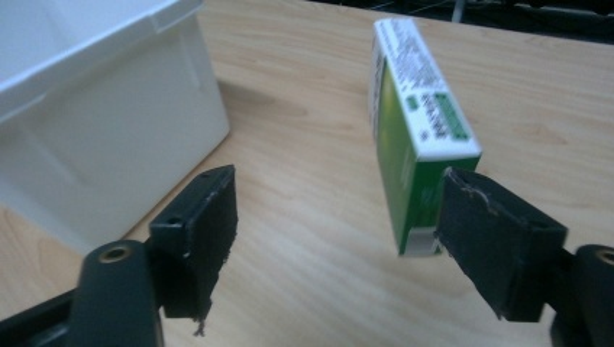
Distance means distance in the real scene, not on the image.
dist the point at (608, 243) to the point at (545, 159)? 7.3 cm
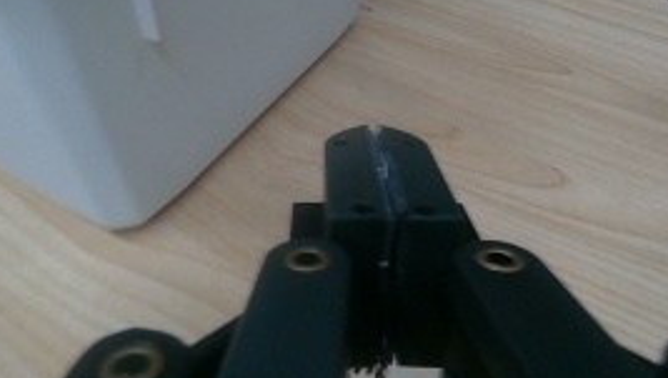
dist the point at (328, 314) to the point at (579, 294)? 12.6 cm
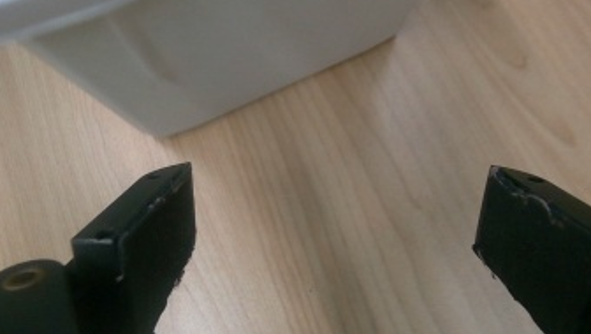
dist the point at (162, 122) to the point at (222, 2)? 7.9 cm
